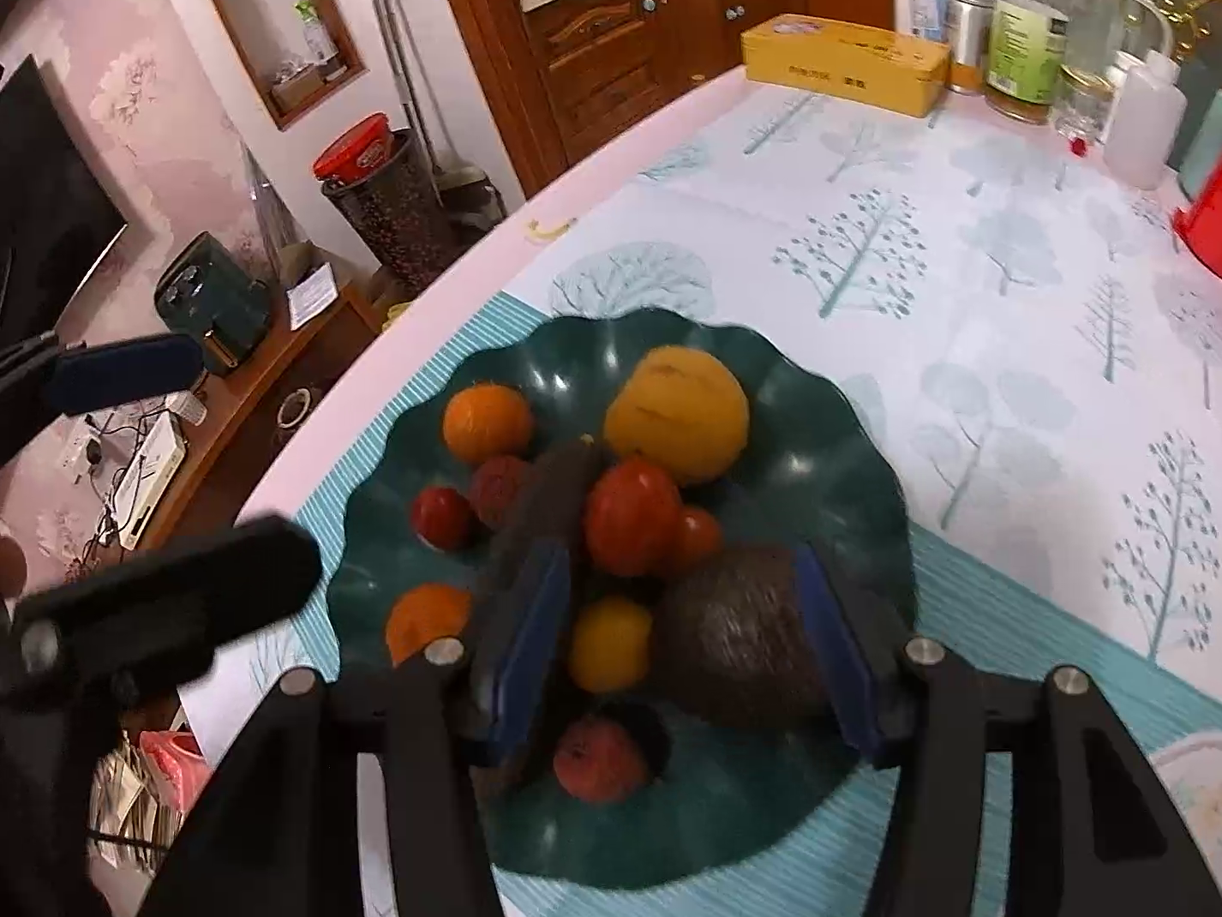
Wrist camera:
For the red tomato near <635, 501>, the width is 3 centimeters.
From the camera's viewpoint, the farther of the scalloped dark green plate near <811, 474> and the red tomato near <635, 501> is the scalloped dark green plate.
